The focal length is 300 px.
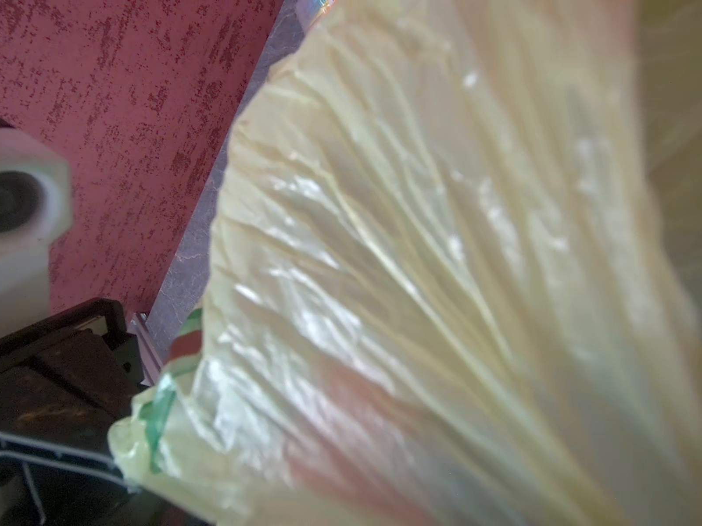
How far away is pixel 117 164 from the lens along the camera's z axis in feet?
1.482

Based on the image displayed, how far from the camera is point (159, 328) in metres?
0.526

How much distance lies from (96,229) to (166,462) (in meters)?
0.578

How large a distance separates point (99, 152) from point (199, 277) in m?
0.240

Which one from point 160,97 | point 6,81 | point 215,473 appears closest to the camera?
point 215,473

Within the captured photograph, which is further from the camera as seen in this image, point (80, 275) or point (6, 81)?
point (80, 275)

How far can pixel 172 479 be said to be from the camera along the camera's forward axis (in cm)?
5.8

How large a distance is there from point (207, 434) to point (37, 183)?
90 millimetres

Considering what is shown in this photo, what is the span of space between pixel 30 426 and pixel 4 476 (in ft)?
0.067

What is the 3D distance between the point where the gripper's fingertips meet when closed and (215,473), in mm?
44

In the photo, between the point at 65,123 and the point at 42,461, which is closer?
the point at 42,461

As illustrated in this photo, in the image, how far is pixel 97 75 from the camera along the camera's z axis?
389 millimetres

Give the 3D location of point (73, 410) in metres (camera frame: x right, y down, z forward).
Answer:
(-0.089, 0.044, 0.086)

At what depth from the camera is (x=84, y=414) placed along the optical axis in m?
0.086

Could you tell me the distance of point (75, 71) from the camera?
14.57 inches

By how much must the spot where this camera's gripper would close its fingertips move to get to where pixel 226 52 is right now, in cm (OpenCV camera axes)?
(-22.1, -41.1, 41.9)

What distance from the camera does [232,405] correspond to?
0.193 ft

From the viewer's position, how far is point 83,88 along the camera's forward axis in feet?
1.256

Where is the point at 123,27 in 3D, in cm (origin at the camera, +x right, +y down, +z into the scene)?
(-33.4, -32.2, 39.2)

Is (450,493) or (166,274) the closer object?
(450,493)

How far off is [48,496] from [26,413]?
31mm

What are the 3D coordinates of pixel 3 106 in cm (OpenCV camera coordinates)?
(-45.0, -18.9, 33.0)

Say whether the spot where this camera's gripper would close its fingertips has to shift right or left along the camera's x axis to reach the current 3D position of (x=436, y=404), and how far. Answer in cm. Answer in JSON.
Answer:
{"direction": "right", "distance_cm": 2.6}

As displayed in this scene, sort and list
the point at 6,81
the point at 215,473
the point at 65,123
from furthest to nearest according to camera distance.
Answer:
the point at 65,123, the point at 6,81, the point at 215,473

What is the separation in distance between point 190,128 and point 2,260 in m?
0.524

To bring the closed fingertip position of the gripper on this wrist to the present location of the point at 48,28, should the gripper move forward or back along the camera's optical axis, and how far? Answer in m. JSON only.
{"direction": "forward", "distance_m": 0.240}

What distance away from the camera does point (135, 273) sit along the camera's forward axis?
54.4 centimetres
